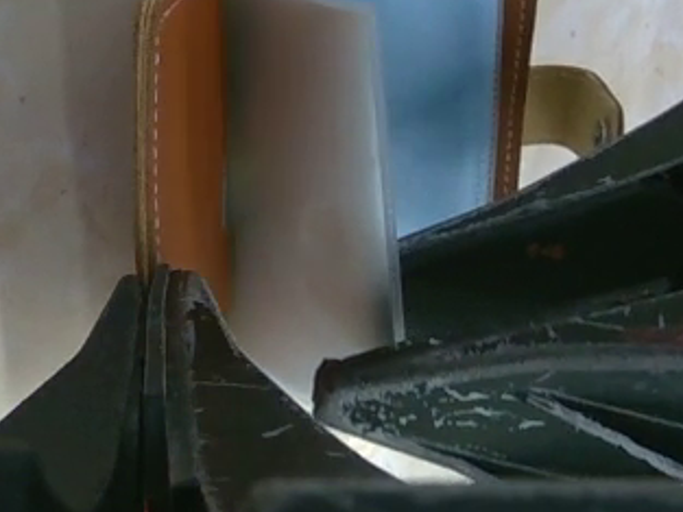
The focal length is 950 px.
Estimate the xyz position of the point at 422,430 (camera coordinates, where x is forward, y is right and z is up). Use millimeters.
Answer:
(176, 13, -31)

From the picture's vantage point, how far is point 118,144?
200 millimetres

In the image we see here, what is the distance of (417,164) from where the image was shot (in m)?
0.225

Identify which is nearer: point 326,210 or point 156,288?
point 156,288

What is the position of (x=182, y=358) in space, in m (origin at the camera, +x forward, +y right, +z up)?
(0.107, -0.018, -0.012)

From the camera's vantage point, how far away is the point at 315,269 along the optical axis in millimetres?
191

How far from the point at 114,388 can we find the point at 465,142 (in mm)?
149

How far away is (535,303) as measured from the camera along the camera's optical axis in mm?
199

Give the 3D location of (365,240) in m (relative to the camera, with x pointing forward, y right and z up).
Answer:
(0.183, 0.004, 0.003)

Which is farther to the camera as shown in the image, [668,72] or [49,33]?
[668,72]

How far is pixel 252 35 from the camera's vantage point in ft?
0.622

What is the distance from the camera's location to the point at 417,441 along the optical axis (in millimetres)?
178

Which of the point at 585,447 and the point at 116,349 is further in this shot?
the point at 585,447

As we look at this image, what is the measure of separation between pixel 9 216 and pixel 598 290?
0.386 feet

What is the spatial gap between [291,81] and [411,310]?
5.2 centimetres

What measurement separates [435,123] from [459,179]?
0.014m

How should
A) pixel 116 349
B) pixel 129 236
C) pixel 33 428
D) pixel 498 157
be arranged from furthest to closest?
1. pixel 498 157
2. pixel 129 236
3. pixel 116 349
4. pixel 33 428

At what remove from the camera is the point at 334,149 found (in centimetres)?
18.5

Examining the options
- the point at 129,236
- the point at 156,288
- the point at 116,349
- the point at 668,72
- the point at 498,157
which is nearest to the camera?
the point at 116,349

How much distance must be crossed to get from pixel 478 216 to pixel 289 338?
4.5 centimetres

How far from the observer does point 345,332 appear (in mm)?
188

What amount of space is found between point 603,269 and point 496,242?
0.072 feet

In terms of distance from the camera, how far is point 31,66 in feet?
0.579
